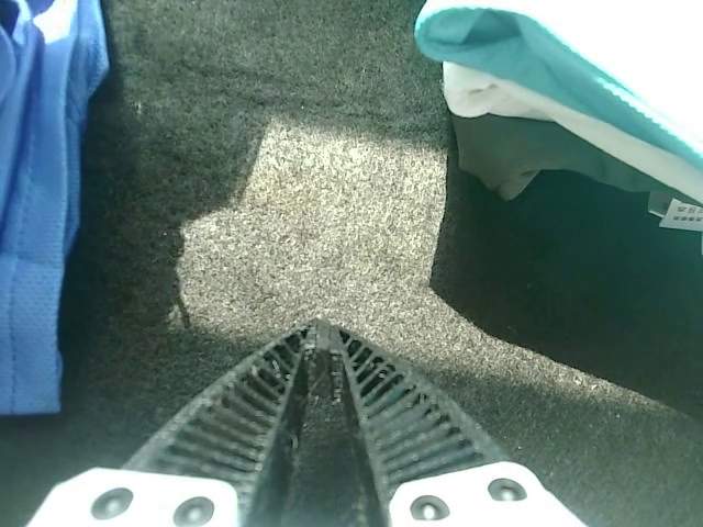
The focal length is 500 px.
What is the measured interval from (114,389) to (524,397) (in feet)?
0.398

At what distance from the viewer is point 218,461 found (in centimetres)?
8.4

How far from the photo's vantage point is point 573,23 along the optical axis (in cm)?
8.9

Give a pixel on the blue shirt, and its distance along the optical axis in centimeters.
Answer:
(44, 220), 14.4 centimeters

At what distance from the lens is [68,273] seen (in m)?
0.148

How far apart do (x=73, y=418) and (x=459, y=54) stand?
138mm

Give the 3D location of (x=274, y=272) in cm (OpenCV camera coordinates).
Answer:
(-2.2, 0.5, 15.3)

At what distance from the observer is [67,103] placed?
0.502 feet

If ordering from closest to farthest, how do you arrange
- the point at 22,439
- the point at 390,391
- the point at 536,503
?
the point at 536,503 → the point at 390,391 → the point at 22,439

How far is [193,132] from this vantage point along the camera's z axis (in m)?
0.161

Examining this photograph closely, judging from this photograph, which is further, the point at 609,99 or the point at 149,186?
the point at 149,186

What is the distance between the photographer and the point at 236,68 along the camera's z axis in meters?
0.168

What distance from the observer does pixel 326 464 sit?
0.142 m

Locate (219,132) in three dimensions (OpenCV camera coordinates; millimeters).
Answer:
(-41, -40, 162)

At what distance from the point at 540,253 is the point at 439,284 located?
3.7 cm

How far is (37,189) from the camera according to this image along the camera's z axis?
0.478 ft

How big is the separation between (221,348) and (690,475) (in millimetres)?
150

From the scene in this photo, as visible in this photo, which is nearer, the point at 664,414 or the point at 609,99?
the point at 609,99
